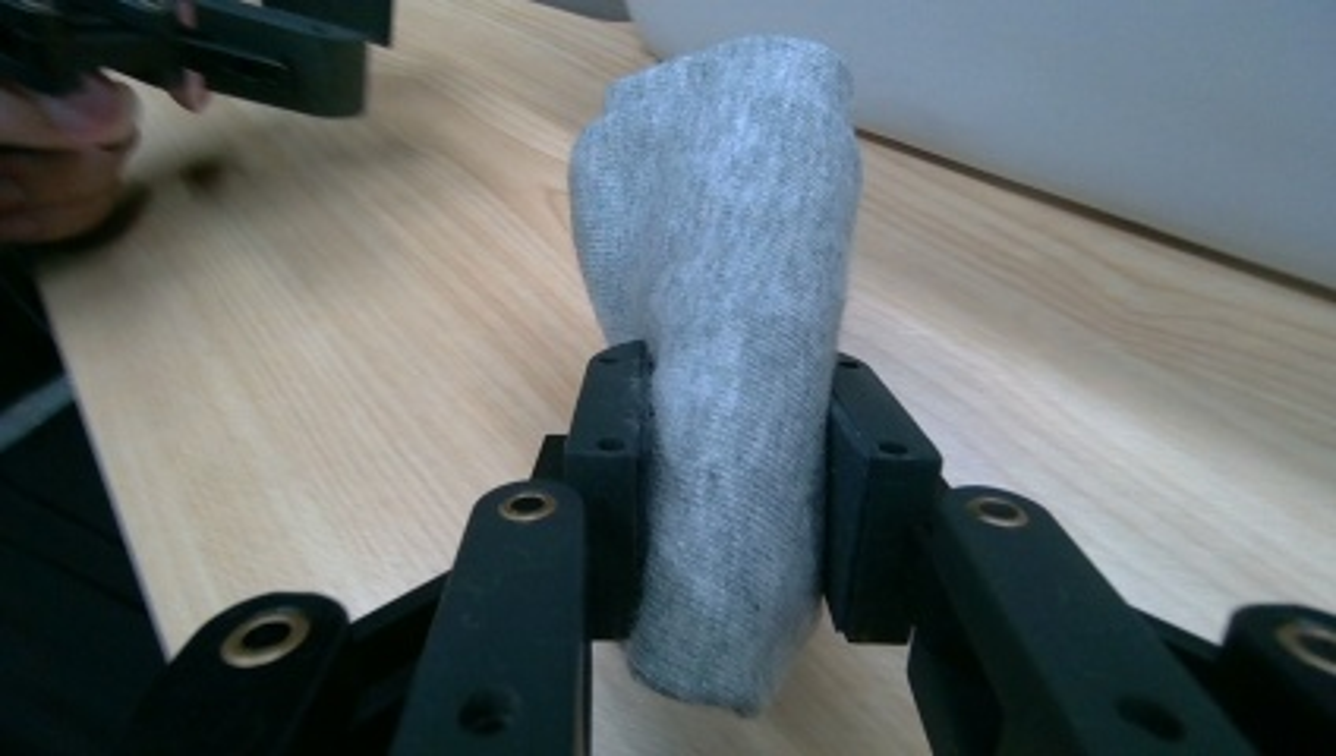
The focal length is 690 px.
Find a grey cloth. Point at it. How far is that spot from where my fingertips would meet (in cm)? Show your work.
Where the fingertips would meet: pixel (721, 417), depth ≈ 11.2 cm
Grey cloth: pixel (716, 174), depth ≈ 8.1 cm
Ahead = object depth - fingertip depth = 8.1 - 11.2 = -3.1 cm
Right of the fingertips ≈ -0.3 cm
Down from the fingertips ≈ -3.1 cm
Straight-line distance = √(ahead² + right² + down²) = √((-3.1)² + (-0.3)² + (-3.1)²) = 4.4 cm
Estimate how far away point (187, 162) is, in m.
0.265
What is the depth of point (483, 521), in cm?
6.5
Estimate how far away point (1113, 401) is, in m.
0.133
